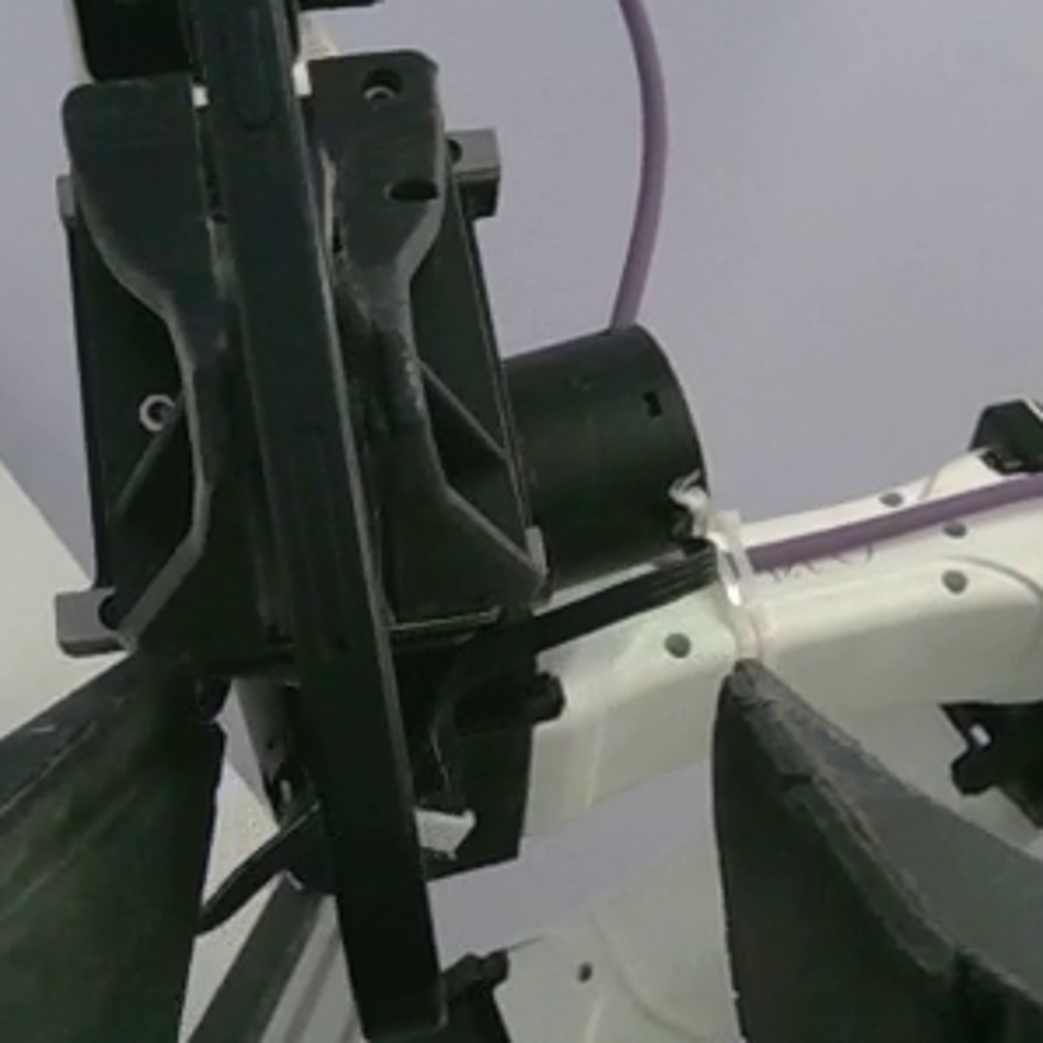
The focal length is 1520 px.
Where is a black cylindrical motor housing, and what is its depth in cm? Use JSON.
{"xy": [600, 407], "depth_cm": 33.9}
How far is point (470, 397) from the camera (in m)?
0.249
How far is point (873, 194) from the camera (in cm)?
84.6
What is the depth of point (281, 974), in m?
0.754
